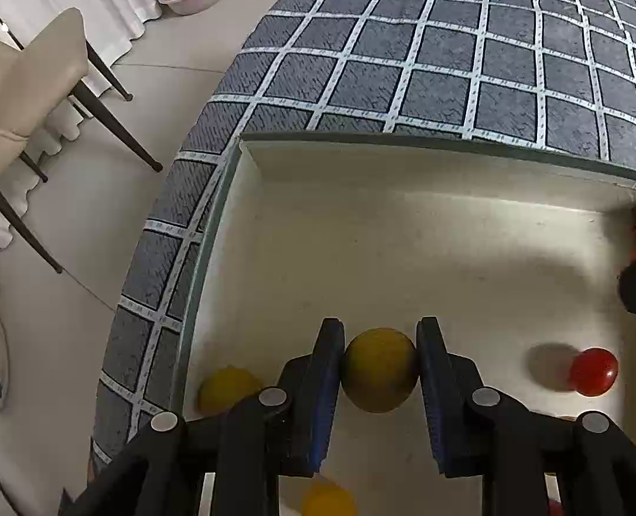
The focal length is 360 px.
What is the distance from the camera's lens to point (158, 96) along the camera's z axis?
40.52 inches

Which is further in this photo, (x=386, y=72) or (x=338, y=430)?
(x=386, y=72)

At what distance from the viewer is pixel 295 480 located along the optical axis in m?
0.126

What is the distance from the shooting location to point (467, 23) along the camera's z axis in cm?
18.6

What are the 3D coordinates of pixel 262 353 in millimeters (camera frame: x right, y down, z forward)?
(-24, 40, 146)

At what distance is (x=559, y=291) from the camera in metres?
0.127

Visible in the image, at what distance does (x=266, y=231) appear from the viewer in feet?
0.537

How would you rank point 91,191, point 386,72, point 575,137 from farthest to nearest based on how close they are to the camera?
point 91,191 → point 386,72 → point 575,137

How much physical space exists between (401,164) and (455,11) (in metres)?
0.151

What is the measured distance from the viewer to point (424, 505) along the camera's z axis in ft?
0.370

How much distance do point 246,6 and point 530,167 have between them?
1.391 metres

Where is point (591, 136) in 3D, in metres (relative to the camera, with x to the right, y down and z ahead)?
(0.147, -0.066, 0.146)

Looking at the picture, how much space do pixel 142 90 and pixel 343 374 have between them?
51.18 inches

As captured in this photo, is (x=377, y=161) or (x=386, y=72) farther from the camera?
(x=386, y=72)

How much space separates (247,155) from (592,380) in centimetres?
16.7

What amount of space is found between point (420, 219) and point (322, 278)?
1.92 inches

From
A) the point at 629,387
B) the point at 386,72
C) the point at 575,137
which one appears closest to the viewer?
the point at 629,387

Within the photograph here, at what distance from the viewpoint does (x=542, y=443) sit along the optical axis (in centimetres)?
6.0

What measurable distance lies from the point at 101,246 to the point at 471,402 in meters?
1.037

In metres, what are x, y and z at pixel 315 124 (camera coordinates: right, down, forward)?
(-0.003, -0.070, 0.181)

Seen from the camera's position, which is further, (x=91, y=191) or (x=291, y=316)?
(x=91, y=191)

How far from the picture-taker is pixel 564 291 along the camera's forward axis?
0.417 ft

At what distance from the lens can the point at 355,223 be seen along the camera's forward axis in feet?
0.511
